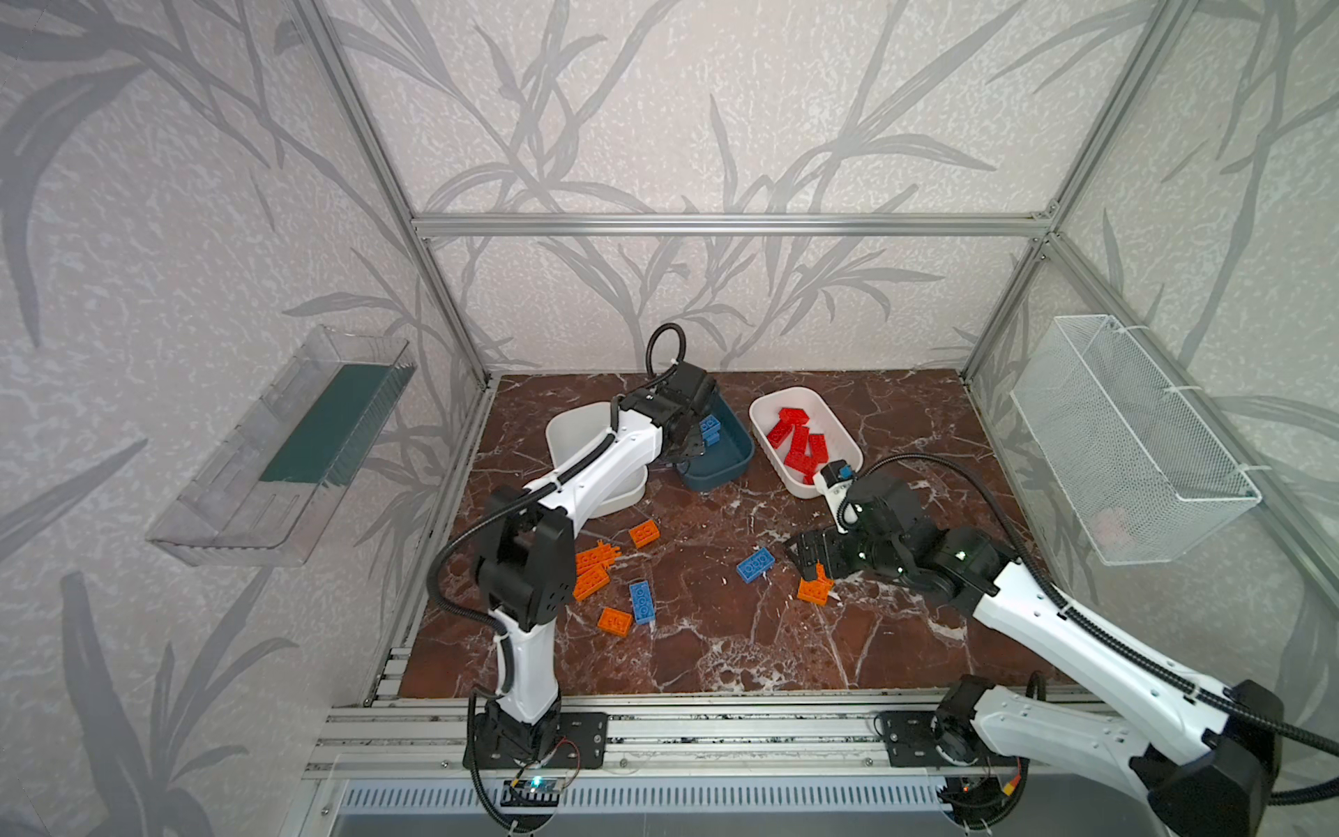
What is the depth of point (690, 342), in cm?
120.6
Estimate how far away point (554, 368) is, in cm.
126.9
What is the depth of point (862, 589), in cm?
90.1
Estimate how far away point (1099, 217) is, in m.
0.878
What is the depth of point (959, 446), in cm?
110.5
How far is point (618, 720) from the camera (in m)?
0.782
